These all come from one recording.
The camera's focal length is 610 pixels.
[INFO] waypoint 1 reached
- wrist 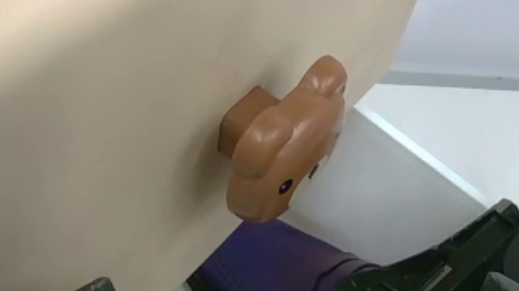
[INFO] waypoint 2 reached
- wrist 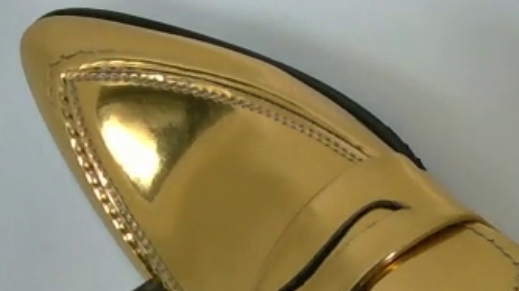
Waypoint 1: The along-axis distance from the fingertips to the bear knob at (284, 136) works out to six centimetres.
